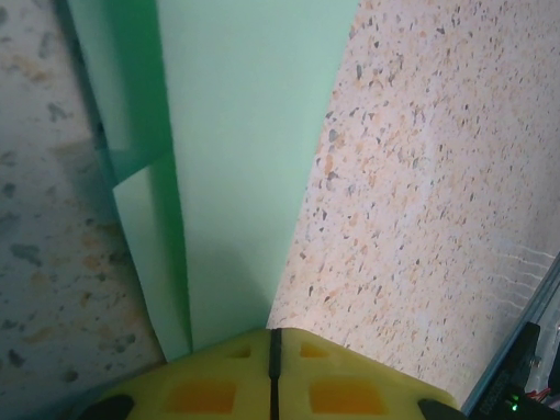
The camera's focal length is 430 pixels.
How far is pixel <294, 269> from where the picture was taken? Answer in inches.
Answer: 3.9
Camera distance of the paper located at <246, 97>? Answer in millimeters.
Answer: 68
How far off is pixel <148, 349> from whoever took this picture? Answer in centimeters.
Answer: 7.2
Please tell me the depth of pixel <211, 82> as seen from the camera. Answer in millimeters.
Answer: 62
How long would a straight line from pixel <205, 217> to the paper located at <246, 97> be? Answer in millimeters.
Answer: 21
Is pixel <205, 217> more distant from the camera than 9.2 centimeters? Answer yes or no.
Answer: No
